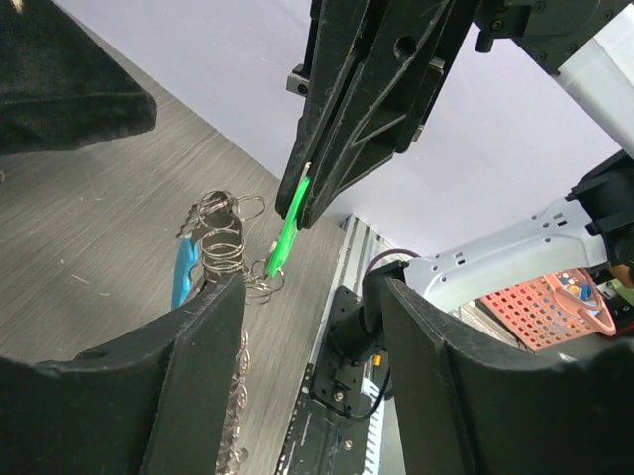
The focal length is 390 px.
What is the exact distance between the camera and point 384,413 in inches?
20.69

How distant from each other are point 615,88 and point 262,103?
0.547 meters

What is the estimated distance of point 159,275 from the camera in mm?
441

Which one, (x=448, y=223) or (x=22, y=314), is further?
(x=448, y=223)

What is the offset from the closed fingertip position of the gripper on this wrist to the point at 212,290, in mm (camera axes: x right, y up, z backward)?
(-31, 1, 26)

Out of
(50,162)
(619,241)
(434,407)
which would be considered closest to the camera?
(434,407)

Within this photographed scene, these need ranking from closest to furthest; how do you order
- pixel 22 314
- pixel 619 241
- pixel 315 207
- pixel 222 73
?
pixel 315 207 → pixel 22 314 → pixel 619 241 → pixel 222 73

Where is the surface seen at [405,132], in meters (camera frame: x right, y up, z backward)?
(0.046, 0.056, -0.202)

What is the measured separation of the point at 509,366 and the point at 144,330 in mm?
77

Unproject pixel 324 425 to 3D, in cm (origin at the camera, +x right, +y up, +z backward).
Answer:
(0.8, -21.9, -45.5)

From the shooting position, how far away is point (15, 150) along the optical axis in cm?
31.4

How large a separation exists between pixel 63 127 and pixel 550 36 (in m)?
0.371

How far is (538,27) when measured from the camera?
8.67 inches

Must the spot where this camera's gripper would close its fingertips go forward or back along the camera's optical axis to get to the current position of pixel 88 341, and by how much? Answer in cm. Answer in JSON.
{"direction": "forward", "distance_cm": 20.4}

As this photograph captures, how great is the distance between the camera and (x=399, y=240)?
0.811m

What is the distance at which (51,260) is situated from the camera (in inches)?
14.80

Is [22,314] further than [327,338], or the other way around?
[327,338]

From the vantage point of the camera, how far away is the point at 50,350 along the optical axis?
1.086 feet

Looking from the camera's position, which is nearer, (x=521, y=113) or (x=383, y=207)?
(x=521, y=113)

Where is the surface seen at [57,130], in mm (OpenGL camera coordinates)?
(-221, 93, -327)

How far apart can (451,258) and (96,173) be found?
43.2 centimetres

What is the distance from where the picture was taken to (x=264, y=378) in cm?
44.6

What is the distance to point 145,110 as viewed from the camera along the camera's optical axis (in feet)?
1.343

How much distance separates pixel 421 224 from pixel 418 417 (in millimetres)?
709

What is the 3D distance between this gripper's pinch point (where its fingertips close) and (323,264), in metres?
0.491

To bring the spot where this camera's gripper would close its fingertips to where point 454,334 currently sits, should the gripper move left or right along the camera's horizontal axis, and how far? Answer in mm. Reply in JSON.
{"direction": "right", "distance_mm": 33}

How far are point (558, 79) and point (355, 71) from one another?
179mm
